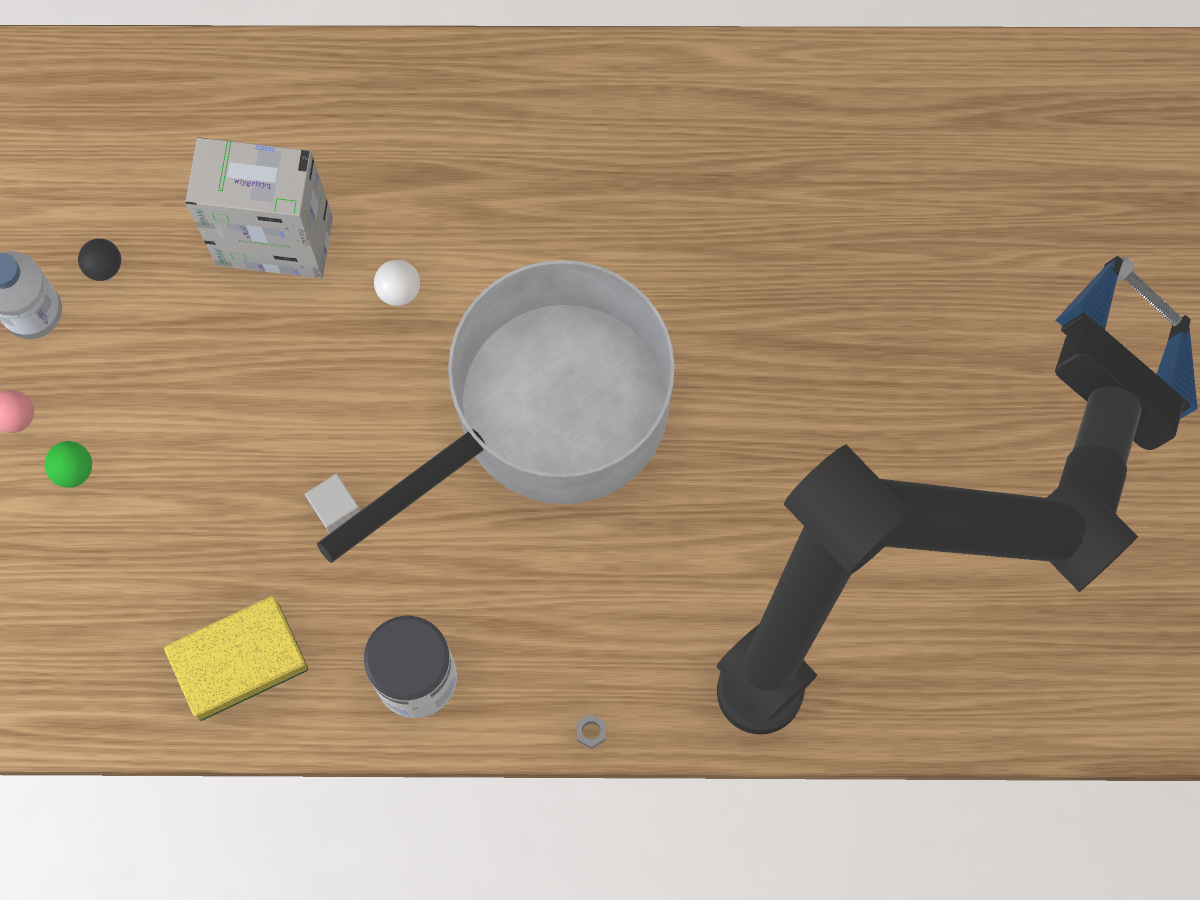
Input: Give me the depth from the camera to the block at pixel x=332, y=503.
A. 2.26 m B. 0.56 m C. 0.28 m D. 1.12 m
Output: A
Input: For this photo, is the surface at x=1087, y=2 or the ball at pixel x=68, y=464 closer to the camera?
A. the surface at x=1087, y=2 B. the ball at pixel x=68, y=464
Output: B
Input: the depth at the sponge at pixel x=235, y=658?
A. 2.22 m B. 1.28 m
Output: A
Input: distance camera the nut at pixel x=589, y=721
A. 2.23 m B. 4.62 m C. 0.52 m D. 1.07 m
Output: A
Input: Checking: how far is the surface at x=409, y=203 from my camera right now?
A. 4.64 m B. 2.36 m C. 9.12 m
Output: B
